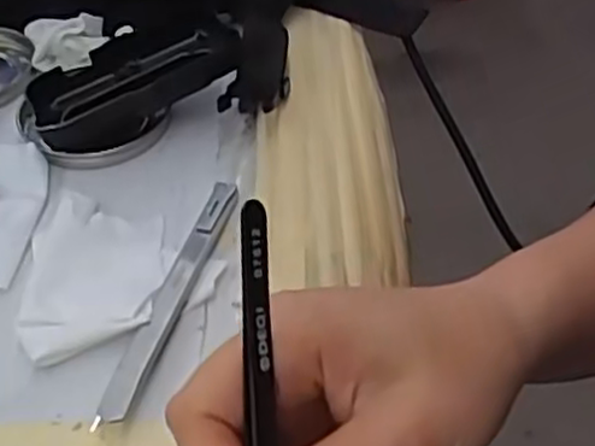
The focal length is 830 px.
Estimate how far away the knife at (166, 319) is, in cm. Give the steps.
Edge pixels: (233, 183), (102, 424)
True size across the line of sight ≈ 11.2 cm
Apparent size = sqrt((233 - 102)^2 + (424 - 183)^2) = 274 px
Depth = focal length * true size / apparent size = 830 * 11.2 / 274 = 33.9 cm
